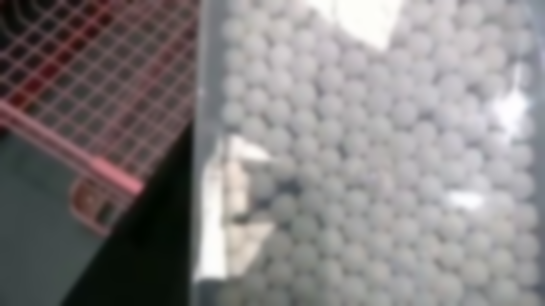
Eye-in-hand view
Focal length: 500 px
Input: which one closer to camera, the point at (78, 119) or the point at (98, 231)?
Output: the point at (98, 231)
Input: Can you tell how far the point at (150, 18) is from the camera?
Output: around 128.8 centimetres
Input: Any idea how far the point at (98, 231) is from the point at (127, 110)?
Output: around 29.6 centimetres
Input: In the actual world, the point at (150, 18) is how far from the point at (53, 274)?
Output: around 63.8 centimetres
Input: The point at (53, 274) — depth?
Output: around 111.7 centimetres
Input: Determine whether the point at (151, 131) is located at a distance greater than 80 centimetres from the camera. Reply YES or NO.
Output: YES
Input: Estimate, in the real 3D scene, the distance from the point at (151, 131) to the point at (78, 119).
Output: around 17.5 centimetres
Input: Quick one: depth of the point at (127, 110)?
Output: around 120.3 centimetres
